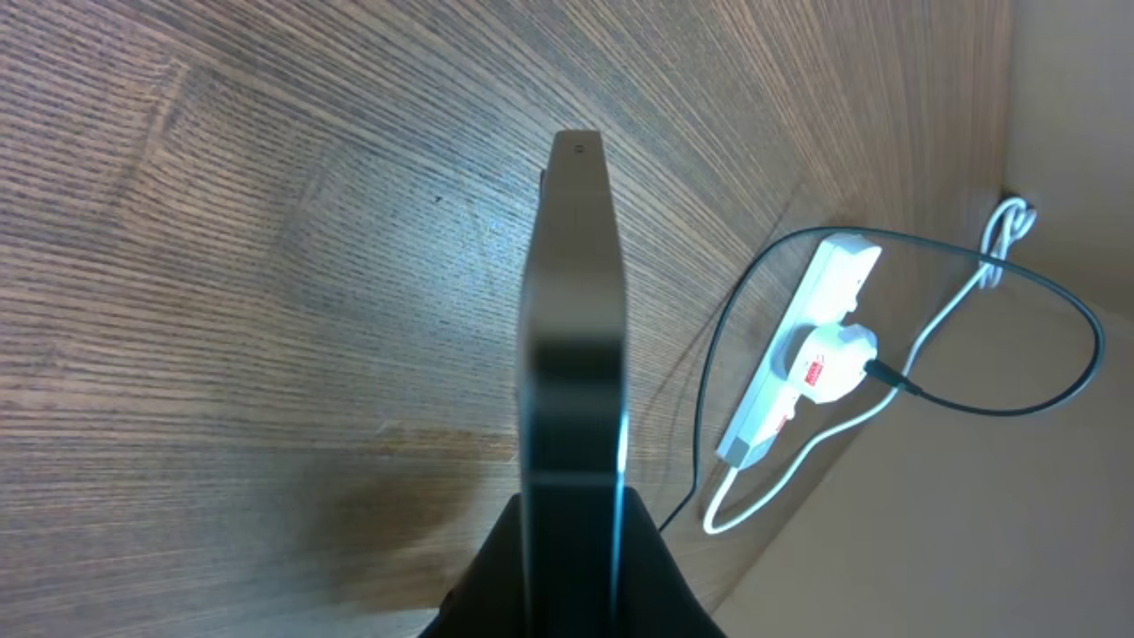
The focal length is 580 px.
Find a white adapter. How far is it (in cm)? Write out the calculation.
Position in the image: (808, 335)
Endpoints: (771, 338), (856, 382)
Apparent span = √((856 - 771)² + (382 - 338)²) = 96 px
Real span ≈ 6.5 cm
Distance from the camera = focal length × real span / apparent span = 580 × 6.5 / 96 = 39.3 cm
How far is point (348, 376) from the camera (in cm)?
19.9
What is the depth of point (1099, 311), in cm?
76.5
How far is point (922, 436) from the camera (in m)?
0.838
